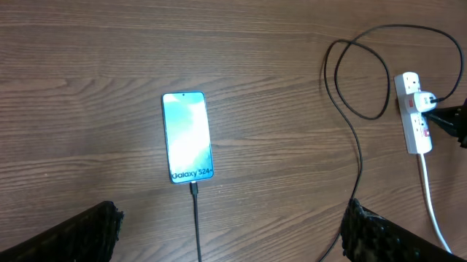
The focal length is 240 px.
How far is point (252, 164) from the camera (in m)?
0.458
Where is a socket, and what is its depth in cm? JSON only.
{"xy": [417, 137], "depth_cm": 58.1}
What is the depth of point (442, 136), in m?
0.651
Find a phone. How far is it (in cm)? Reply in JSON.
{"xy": [184, 105], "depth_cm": 41.5}
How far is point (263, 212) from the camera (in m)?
0.456
